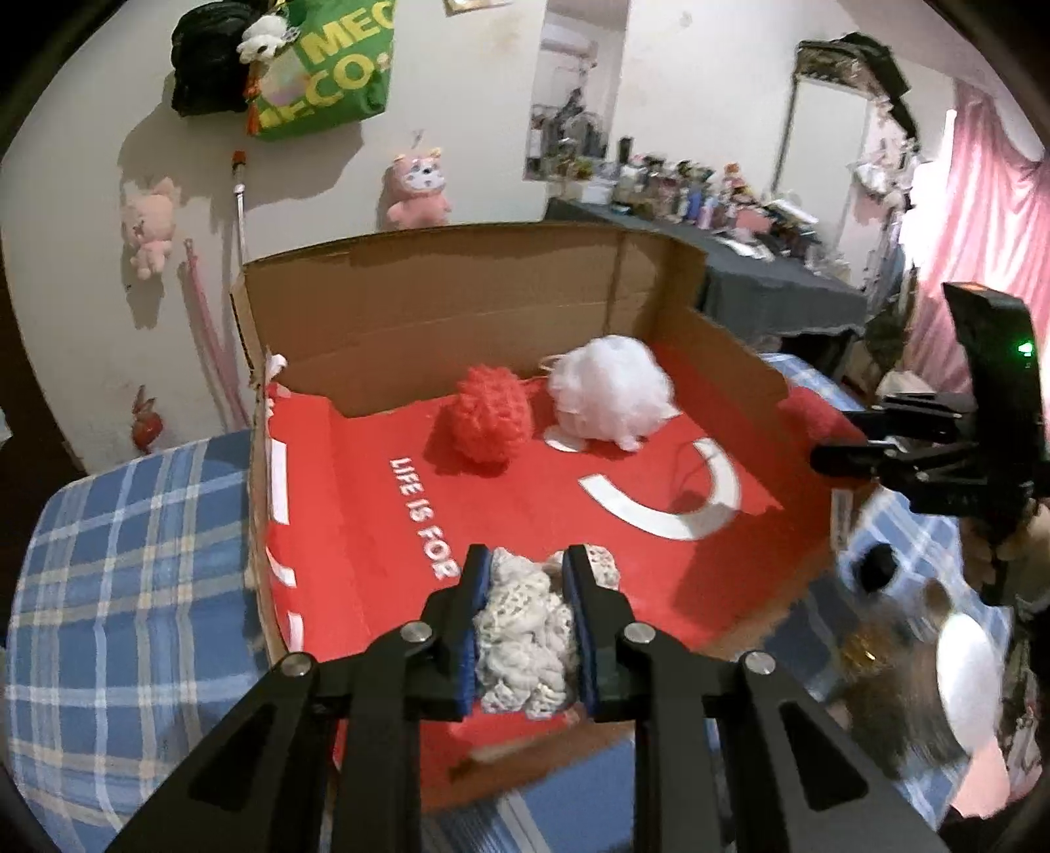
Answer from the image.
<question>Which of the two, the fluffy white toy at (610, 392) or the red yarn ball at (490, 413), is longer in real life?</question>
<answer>the fluffy white toy</answer>
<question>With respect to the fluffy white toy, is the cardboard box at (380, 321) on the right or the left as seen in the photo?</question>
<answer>left</answer>
